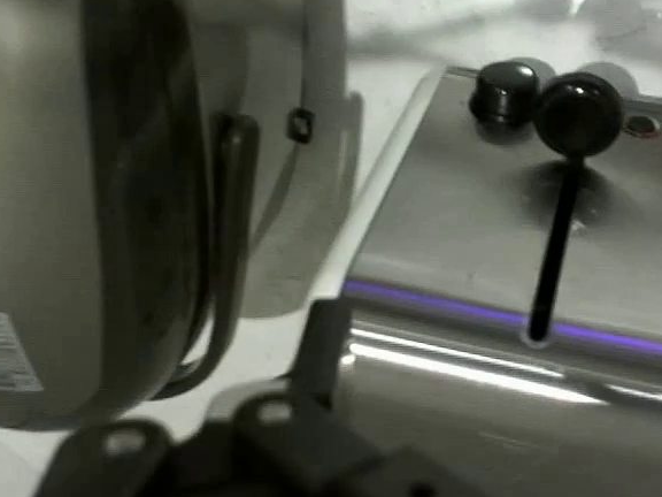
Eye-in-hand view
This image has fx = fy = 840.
Q: Could you tell me the width of the black knob at x=577, y=106 in m? Round it.
A: Probably around 0.03 m.
Q: Along the viewing direction, how far away is the black knob at x=577, y=106 in m? Round it.
A: I'd estimate 0.29 m.
